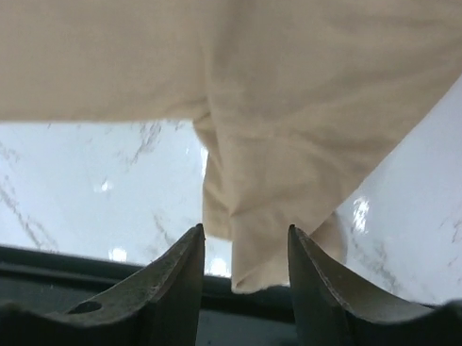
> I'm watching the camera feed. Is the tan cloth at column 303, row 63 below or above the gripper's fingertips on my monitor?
Above
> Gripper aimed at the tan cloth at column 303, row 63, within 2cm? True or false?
False
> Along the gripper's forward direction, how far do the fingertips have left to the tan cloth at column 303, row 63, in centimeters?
12.5
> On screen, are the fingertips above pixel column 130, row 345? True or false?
True
